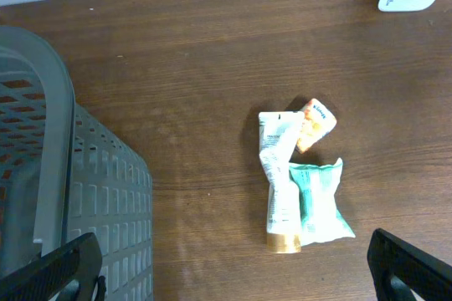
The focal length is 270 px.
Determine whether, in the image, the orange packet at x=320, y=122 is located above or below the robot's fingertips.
above

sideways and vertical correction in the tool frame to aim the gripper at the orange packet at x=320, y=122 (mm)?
129 millimetres right, 73 millimetres down

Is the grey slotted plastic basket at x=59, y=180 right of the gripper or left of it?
left

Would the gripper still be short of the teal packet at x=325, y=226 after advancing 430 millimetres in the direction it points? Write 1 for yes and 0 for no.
0

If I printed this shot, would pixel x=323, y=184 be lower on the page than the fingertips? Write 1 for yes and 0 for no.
0

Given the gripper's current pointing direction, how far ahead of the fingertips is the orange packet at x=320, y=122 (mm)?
approx. 325 millimetres

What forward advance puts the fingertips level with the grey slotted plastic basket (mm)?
approx. 69 millimetres

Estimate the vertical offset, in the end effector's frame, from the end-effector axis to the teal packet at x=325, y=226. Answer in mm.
185 millimetres down

